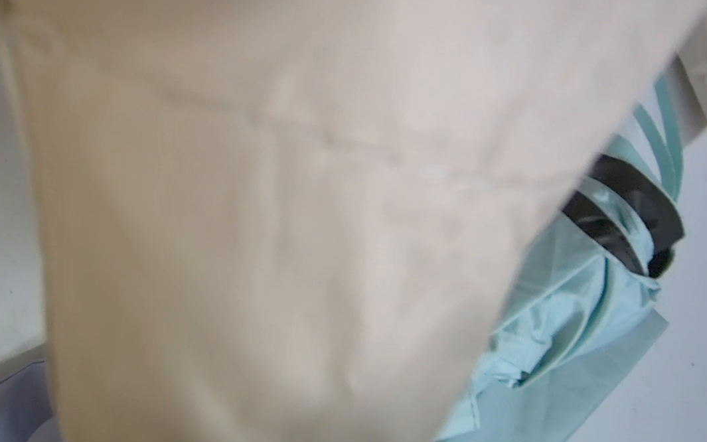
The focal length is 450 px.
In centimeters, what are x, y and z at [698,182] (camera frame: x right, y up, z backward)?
(18.0, 2.3, -29.3)

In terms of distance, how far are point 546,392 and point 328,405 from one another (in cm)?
22.3

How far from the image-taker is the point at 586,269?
19.8cm

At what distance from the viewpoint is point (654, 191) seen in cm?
22.0

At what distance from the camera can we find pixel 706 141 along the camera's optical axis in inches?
11.35

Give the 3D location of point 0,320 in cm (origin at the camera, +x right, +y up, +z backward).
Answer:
(-14.9, -4.1, -16.4)

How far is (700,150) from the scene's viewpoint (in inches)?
11.34

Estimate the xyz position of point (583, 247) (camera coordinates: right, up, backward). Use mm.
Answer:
(84, -8, -199)

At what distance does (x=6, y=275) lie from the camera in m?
0.161

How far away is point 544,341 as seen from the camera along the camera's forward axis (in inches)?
7.84

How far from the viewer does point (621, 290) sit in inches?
8.07

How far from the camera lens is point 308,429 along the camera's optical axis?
0.196 ft

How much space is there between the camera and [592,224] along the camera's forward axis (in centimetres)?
20.3
